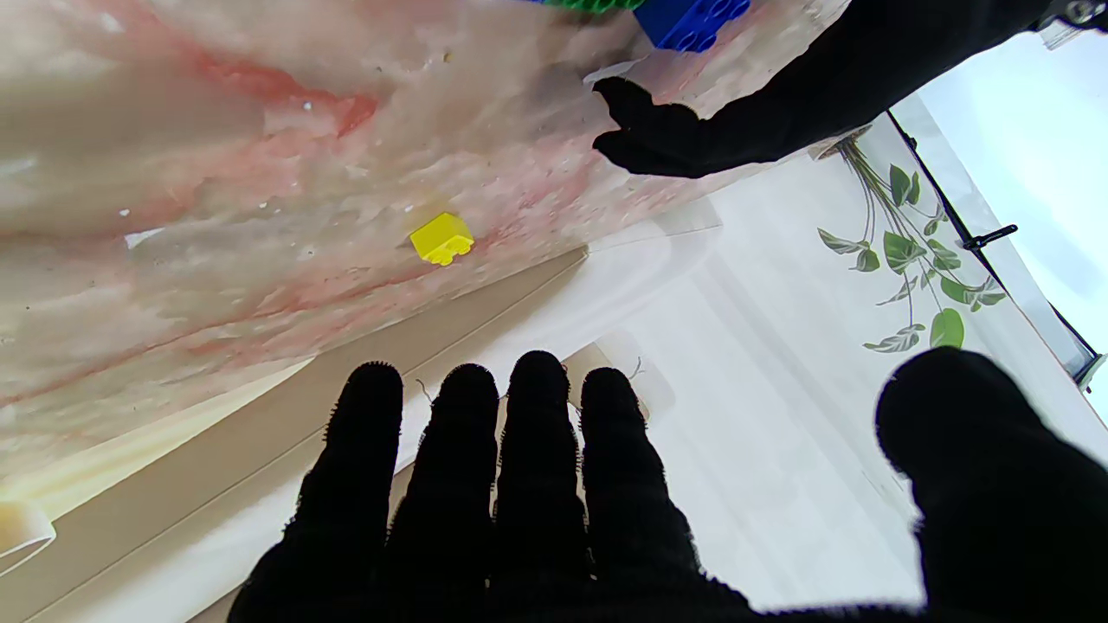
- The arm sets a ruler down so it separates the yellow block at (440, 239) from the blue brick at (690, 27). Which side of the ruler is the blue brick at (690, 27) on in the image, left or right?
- Right.
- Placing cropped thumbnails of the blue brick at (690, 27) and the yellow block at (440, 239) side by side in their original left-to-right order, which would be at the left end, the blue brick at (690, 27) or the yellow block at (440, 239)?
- The yellow block.
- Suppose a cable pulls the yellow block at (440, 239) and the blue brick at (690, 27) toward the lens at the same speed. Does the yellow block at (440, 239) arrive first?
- No.
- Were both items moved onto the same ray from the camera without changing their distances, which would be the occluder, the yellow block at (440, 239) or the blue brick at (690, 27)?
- The blue brick.
